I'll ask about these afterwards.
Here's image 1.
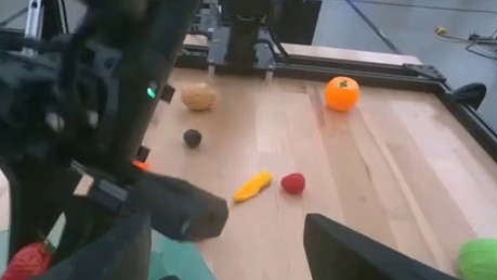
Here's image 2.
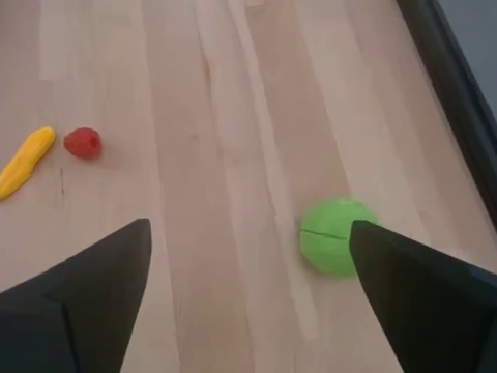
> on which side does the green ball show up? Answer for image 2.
Right.
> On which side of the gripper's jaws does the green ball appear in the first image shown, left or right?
Right.
